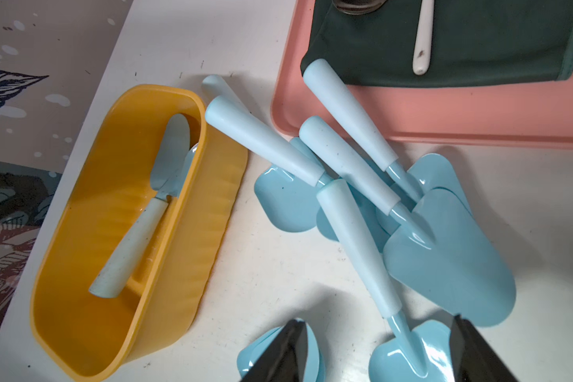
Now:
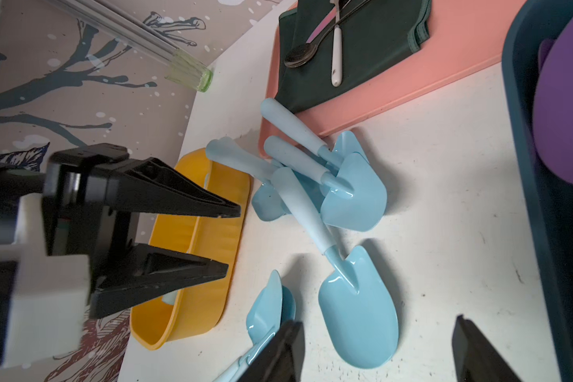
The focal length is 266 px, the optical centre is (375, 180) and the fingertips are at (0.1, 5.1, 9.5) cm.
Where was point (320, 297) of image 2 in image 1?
[371, 371]
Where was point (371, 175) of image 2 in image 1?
[474, 234]
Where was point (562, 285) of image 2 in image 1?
out of view
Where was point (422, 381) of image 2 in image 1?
out of view
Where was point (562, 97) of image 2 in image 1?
out of view
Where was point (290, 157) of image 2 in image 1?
[343, 161]
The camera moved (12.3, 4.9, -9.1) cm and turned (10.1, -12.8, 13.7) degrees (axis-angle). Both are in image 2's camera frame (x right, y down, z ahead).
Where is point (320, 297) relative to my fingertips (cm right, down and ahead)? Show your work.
Match in image 1: (371, 371)
Lens distortion: small
With the camera's turn undone = (371, 371) rotated by (-10.1, 12.8, -13.7) degrees = (498, 451)
Shift in x = 498 - 320 = 178 px
Pixels from centre = 498 - 375 = 123 px
Depth = (focal length × move right - pixels from centre × move ahead) / shift = (266 × 12.3 - 123 × (-9.1)) / 178 = (3271.8 - (-1119.3)) / 178 = 4391.1 / 178 = 24.7 cm
Right of the camera ≈ -5.0 cm
Down from the camera ≈ 10.1 cm
From the fingertips = (right, down, depth) - fingertips = (-5.0, 10.1, 24.7) - (0.1, 5.1, 9.5) = (-5.1, 5.0, 15.2) cm
If I closed now, would that point be between the fingertips? no
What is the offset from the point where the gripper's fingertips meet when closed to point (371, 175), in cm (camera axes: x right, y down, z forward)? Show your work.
Match in image 1: (474, 234)
Lens distortion: small
With the camera's turn undone = (474, 234) rotated by (-10.1, 12.8, -13.7) degrees = (575, 257)
Shift in x = 575 - 371 = 204 px
Pixels from centre = 575 - 375 = 200 px
Depth = (focal length × move right - pixels from centre × move ahead) / shift = (266 × 12.3 - 200 × (-9.1)) / 204 = (3271.8 - (-1820)) / 204 = 5091.8 / 204 = 25.0 cm
Right of the camera = (x - centre x) × depth / focal length = (371 - 375) × 25.0 / 266 = -0.4 cm
Down from the camera = (y - centre y) × depth / focal length = (175 - 180) × 25.0 / 266 = -0.5 cm
From the fingertips = (right, down, depth) - fingertips = (-0.4, -0.5, 25.0) - (0.1, 5.1, 9.5) = (-0.5, -5.6, 15.5) cm
If I closed now, would that point be between the fingertips? no
